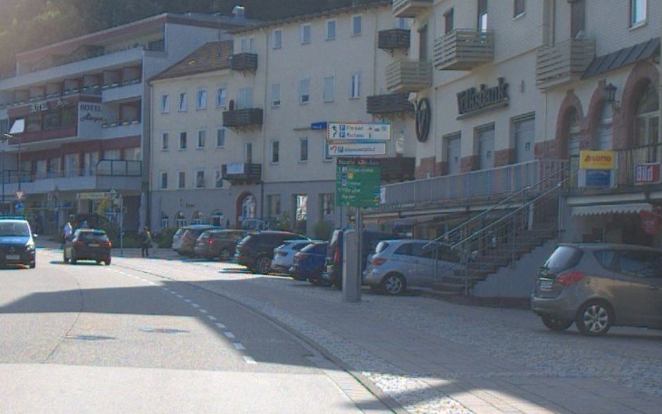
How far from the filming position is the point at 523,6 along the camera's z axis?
4423cm

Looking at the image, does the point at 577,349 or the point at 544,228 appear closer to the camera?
the point at 577,349

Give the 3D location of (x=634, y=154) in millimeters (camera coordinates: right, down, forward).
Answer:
(6873, -1134, 30337)

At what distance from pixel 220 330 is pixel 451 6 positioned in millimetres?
33004

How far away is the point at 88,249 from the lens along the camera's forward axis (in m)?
57.5

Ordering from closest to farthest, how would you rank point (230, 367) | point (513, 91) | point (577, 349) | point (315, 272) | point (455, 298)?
point (230, 367)
point (577, 349)
point (455, 298)
point (315, 272)
point (513, 91)

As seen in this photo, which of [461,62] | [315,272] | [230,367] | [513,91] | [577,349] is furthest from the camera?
[461,62]

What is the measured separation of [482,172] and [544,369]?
2484 centimetres

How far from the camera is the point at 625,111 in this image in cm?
3672

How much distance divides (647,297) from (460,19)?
2926 cm

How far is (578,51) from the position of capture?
39.3 meters

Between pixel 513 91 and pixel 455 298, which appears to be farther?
pixel 513 91

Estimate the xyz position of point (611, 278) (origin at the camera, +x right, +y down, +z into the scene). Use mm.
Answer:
(4903, 1194, 23267)

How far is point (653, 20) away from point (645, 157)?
707 cm

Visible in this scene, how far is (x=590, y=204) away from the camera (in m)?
32.7

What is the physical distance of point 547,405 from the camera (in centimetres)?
1286

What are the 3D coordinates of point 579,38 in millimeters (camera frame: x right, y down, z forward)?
(7318, -4758, 39461)

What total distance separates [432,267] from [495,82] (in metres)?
12.3

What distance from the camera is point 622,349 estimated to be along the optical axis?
64.8 feet

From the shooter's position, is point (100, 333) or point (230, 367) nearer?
point (230, 367)

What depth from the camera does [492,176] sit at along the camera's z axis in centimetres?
4017

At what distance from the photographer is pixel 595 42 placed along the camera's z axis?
39.4 meters

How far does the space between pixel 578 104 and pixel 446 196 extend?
649cm
